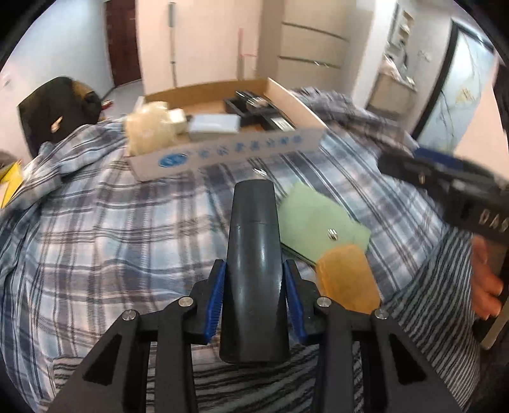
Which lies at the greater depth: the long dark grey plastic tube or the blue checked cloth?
The blue checked cloth is more distant.
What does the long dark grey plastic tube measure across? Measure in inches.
1.3 inches or so.
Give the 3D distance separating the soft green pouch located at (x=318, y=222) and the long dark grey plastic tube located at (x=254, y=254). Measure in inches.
3.3 inches
